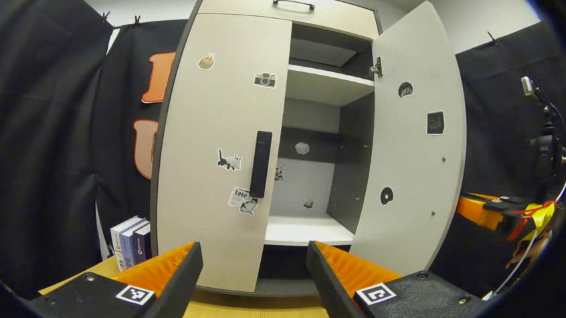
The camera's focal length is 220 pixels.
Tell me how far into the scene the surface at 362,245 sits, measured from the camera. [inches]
18.4 inches

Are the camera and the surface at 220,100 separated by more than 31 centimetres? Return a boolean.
true

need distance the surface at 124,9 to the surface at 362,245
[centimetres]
182.1 centimetres

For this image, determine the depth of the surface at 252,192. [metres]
0.408 metres

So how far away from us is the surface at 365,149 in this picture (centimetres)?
54.9 centimetres

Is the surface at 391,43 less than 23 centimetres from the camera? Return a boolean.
false

